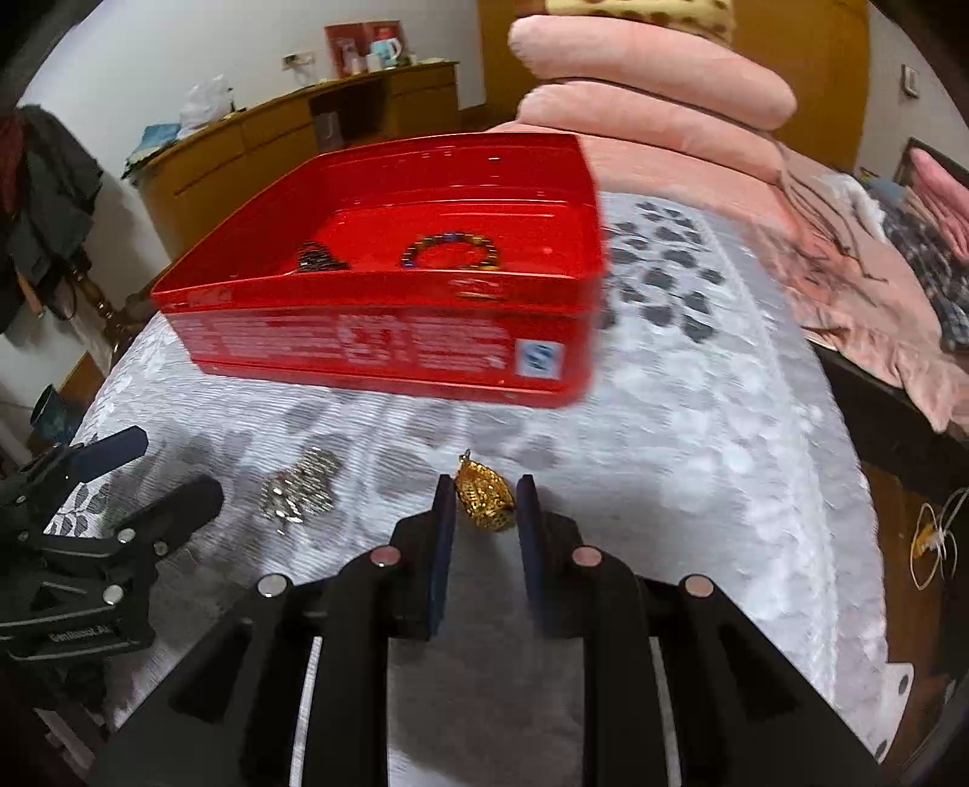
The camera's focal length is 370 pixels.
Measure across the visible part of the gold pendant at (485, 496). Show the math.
Physical size ~ 3.1 cm
Edge pixels: (461, 456), (505, 528)
Apparent size = sqrt((505 - 461)**2 + (528 - 456)**2) = 84 px
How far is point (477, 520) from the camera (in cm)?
12.3
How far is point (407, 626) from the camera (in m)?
0.06
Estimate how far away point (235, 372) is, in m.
0.18
